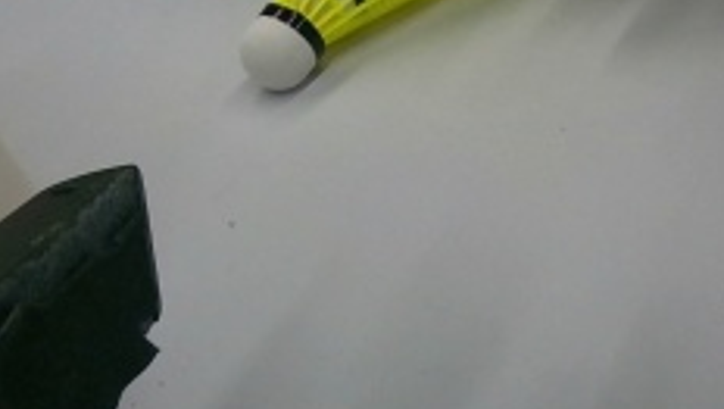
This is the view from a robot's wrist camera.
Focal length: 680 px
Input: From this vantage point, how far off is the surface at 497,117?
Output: 21.0 centimeters, roughly.
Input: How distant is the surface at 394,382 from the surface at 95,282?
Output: Roughly 8.1 centimeters in a straight line.
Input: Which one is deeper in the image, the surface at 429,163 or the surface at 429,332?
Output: The surface at 429,163, I'd say.
